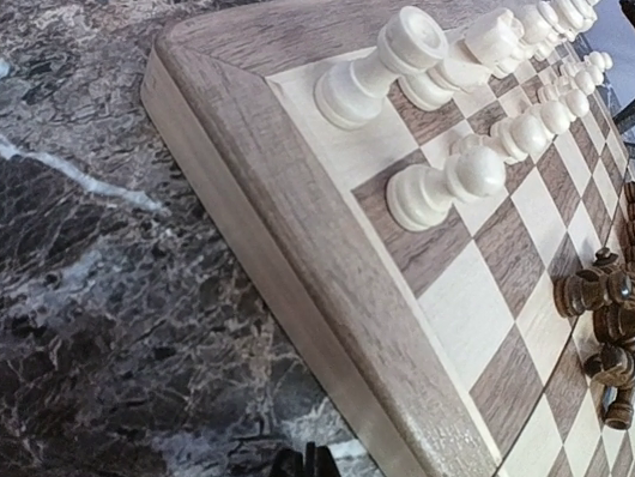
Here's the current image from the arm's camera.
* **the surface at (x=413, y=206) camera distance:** 9.5 cm
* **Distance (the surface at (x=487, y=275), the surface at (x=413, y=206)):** 3.7 cm
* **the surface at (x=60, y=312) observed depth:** 7.7 cm
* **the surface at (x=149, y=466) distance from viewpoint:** 7.8 cm
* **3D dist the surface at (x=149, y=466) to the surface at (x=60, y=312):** 4.0 cm
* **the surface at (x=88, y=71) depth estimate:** 9.2 cm
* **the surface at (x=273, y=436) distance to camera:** 9.5 cm
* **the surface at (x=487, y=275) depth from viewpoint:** 11.3 cm
